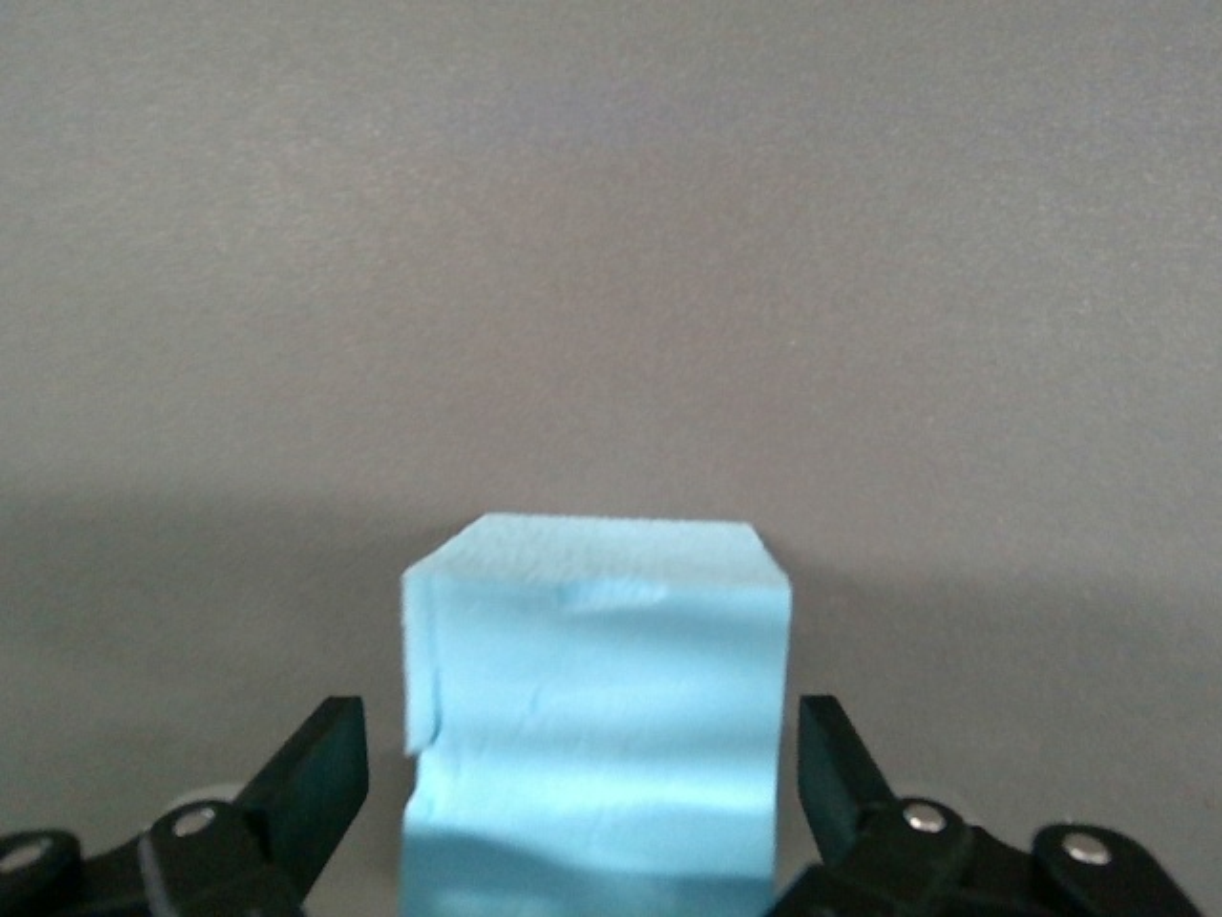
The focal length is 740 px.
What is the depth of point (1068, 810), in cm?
16.6
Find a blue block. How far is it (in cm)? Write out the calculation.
Position in the image: (596, 660)
Edge pixels: (410, 715), (780, 717)
Apparent size = sqrt((780 - 410)^2 + (717 - 715)^2) = 370 px
Real size: about 5.8 cm
Depth = focal length * real size / apparent size = 740 * 5.8 / 370 = 11.6 cm
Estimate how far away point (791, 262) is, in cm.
15.6
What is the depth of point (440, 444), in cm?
16.0
